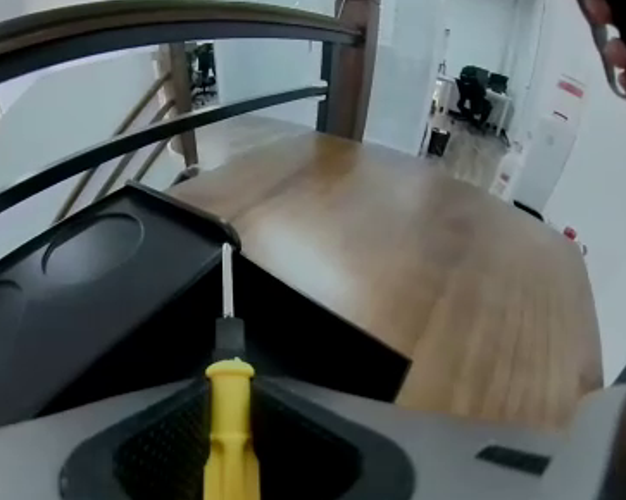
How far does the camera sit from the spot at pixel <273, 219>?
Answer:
I'd say 35.0 cm.
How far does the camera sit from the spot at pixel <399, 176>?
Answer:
I'd say 49.8 cm.
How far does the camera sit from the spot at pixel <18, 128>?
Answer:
I'd say 86.2 cm.
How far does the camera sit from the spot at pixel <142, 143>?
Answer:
I'd say 39.7 cm.
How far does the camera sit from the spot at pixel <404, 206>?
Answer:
I'd say 41.7 cm.
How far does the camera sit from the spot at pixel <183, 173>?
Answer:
I'd say 207.7 cm.
